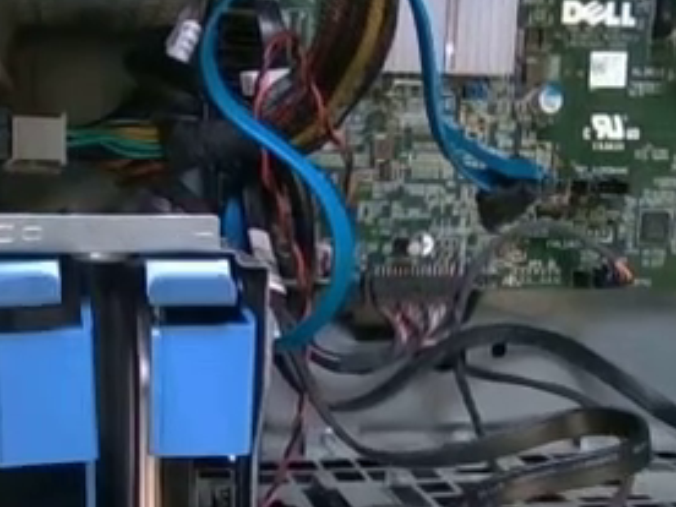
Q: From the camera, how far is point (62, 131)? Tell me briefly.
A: Estimated at 22.4 cm.
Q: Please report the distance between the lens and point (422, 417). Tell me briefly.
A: Close to 36.0 cm.
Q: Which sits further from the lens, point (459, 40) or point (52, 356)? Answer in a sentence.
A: Point (459, 40) is farther.
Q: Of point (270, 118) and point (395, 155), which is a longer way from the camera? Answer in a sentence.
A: Point (395, 155) is more distant.
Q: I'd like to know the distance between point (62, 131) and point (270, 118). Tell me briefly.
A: About 6.5 cm apart.
